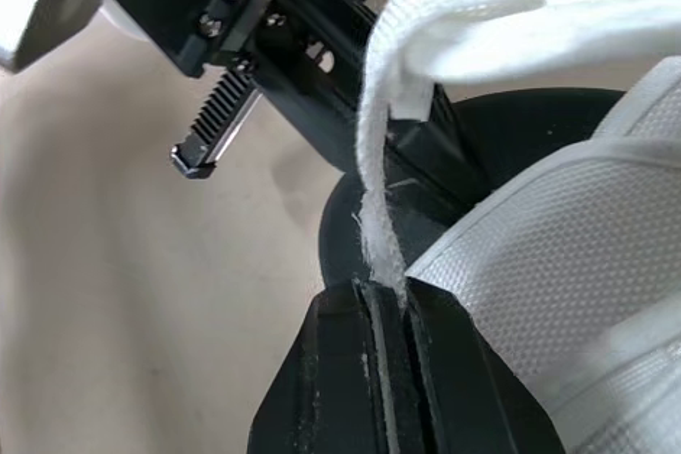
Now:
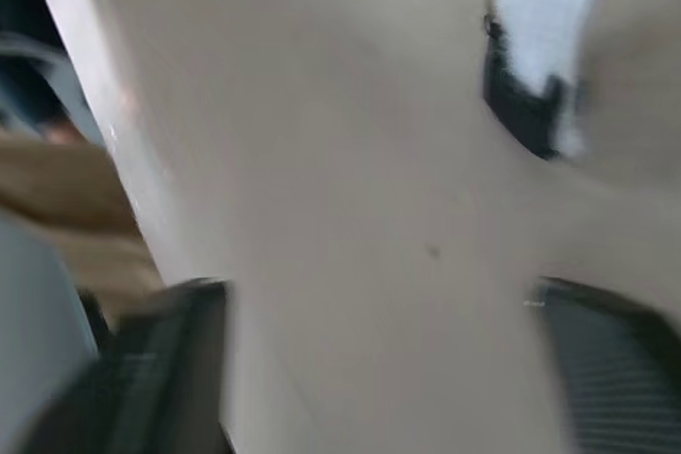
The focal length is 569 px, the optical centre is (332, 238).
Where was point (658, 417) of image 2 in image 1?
on the gripper
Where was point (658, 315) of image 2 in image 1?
on the gripper
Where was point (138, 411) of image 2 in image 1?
on the gripper
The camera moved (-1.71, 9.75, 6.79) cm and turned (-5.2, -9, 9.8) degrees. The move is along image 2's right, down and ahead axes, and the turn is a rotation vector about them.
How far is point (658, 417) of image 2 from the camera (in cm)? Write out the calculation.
In image 1: it moves with the camera, so can't triangulate
Depth ≈ 6.7 cm
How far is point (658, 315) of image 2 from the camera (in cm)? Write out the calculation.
In image 1: it moves with the camera, so can't triangulate
Depth ≈ 7.7 cm
